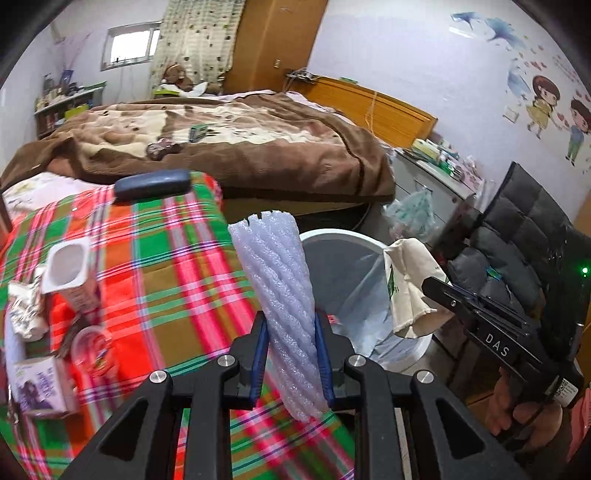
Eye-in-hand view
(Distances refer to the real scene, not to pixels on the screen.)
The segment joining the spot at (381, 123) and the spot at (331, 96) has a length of 55 cm.
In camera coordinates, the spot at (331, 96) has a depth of 144 cm.
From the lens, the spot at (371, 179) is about 91 cm away.
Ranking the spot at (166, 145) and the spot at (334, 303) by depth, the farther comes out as the spot at (166, 145).
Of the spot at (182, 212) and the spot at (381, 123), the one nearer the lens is the spot at (182, 212).
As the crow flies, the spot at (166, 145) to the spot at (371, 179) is 81 cm.
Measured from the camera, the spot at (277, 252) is 12 cm away.
